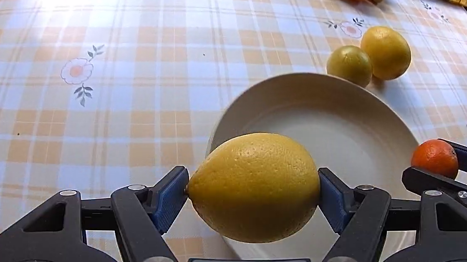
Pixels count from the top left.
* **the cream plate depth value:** 27.7 cm.
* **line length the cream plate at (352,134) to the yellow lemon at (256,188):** 18.4 cm.
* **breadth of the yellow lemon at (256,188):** 5.4 cm.
